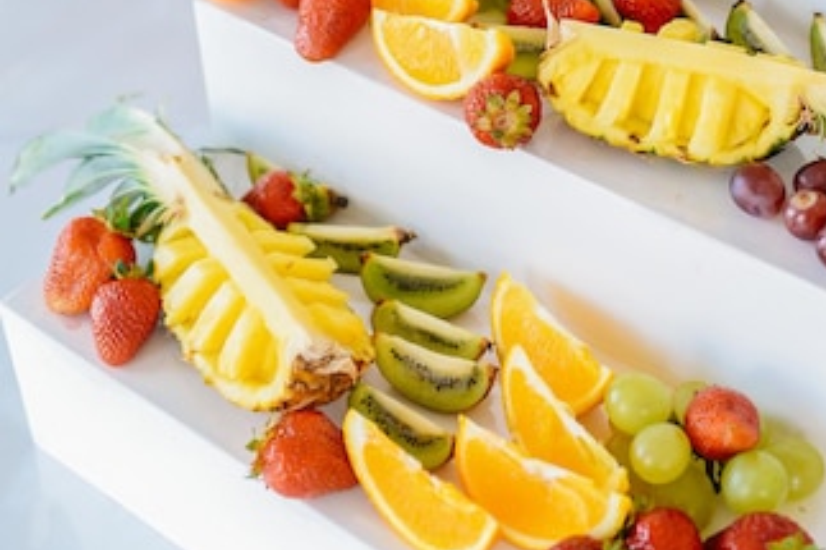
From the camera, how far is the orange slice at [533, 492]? 96.1 centimeters
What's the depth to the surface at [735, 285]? 99.9 centimeters
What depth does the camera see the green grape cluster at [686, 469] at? 97.0 centimeters
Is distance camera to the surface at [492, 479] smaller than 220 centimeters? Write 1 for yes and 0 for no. 1
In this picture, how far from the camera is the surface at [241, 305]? 103.2 centimeters
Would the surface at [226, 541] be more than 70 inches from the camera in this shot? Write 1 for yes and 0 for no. 0
